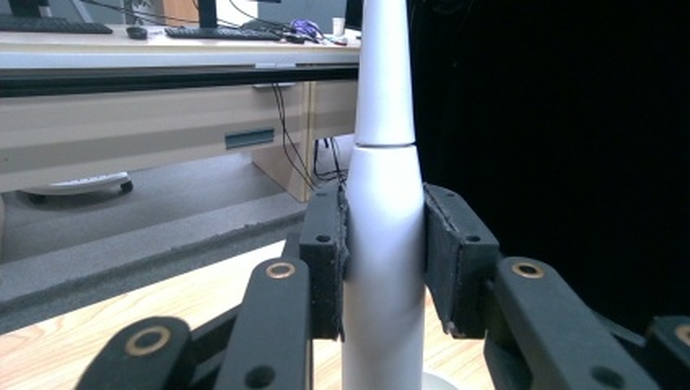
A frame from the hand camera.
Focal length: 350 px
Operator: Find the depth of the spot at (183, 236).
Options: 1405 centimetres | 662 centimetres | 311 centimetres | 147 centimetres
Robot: 147 centimetres
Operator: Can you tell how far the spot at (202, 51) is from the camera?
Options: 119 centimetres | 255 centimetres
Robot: 119 centimetres
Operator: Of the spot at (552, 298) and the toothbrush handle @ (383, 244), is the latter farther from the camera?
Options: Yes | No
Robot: Yes
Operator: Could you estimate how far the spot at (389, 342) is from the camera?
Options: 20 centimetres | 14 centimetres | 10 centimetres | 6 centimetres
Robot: 10 centimetres
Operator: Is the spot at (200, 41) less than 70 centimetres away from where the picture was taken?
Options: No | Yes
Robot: No
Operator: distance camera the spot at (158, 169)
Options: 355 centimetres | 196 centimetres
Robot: 196 centimetres
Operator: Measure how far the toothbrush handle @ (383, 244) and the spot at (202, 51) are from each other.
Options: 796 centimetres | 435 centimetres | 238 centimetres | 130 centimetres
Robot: 130 centimetres
